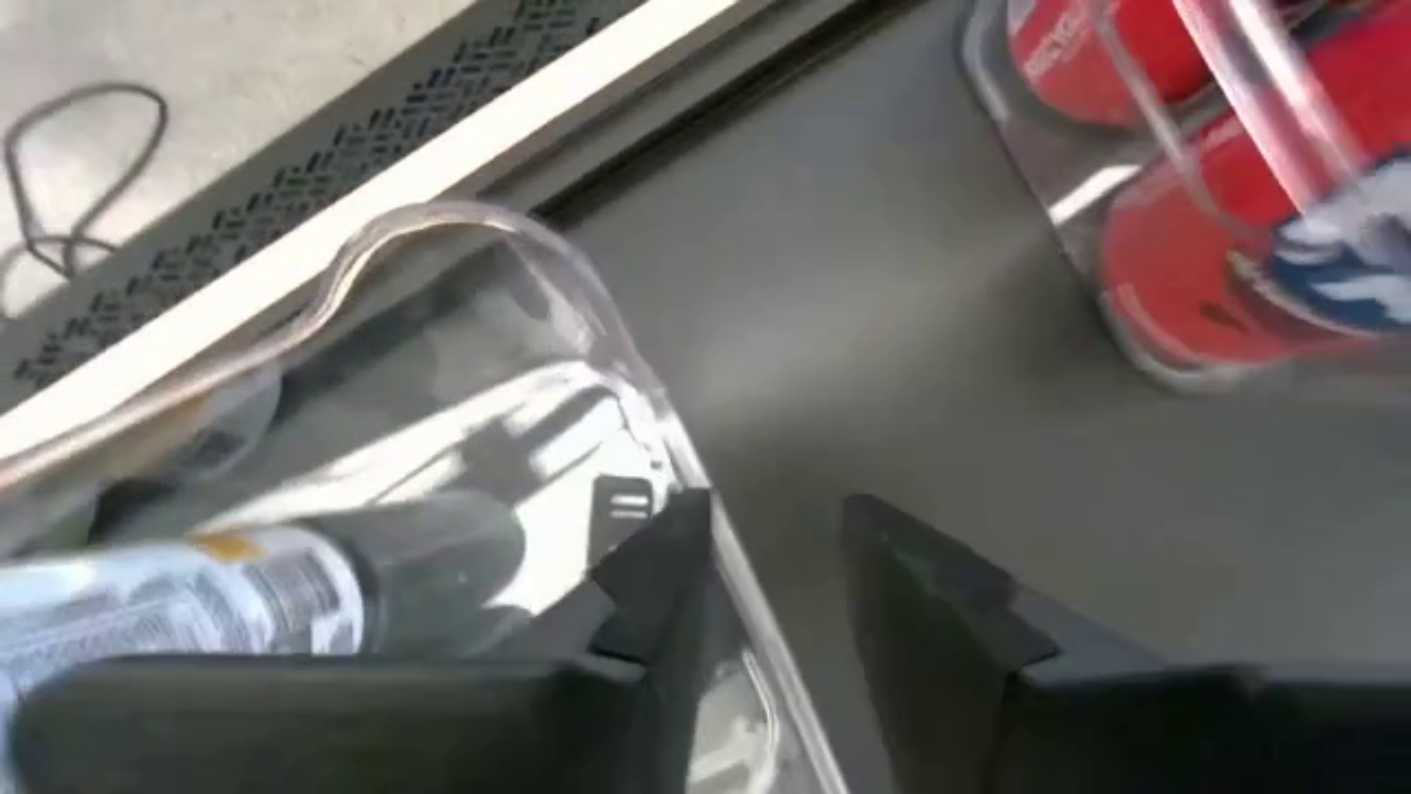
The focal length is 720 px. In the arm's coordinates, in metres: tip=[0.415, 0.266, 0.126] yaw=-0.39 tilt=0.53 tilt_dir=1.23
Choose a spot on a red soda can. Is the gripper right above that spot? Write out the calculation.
Red soda can: pixel (1218, 305)
Where the gripper would land: (758, 530)
Offset right in the image ≈ 0.108 m
Offset up in the image ≈ 0.052 m
Image right, in the arm's axes = (cos(yaw), sin(yaw)) = (cos(-0.39), sin(-0.39)) = (0.925, -0.380)
Image up, in the arm's axes = (-sin(yaw), cos(yaw)) = (0.380, 0.925)
Move = offset right × image right + offset up × image up = 0.108 × (0.925, -0.380) + 0.052 × (0.380, 0.925) = (0.120, 0.007) m
Goal = tip + move = (0.415, 0.266) + (0.120, 0.007) = (0.535, 0.273) m
Length of the move = √(0.120² + 0.007²) = 0.120 m
Lined up (within 0.02 m)? 0.120 ≥ 0.02, so no
